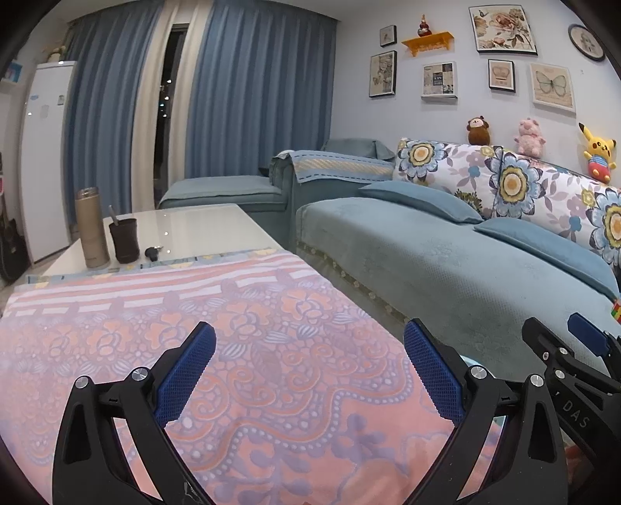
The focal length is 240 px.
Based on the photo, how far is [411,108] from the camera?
56.09 inches

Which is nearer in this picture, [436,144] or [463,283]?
[463,283]

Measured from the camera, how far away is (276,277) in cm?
42.3

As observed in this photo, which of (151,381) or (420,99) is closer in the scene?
(151,381)

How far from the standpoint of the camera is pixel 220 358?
0.241m

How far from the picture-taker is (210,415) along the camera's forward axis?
0.169 m

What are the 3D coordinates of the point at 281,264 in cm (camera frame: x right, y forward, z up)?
(-5.8, 47.6, -1.5)

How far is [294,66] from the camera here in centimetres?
191.4

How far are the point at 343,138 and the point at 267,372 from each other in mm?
2214

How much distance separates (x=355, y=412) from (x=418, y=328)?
0.144 meters

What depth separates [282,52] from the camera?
5.887ft

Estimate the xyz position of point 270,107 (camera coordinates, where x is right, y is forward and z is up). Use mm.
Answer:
(-396, 2005, 1471)

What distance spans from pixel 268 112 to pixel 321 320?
2.313 metres

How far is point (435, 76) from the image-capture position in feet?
3.736

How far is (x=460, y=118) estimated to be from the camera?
1.114m

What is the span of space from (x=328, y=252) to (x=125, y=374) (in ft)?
2.896

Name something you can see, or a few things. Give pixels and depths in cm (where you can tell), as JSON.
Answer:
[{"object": "dark cup", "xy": [124, 241], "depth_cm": 42.3}, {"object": "tan flask", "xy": [91, 229]}]

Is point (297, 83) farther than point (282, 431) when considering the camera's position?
Yes
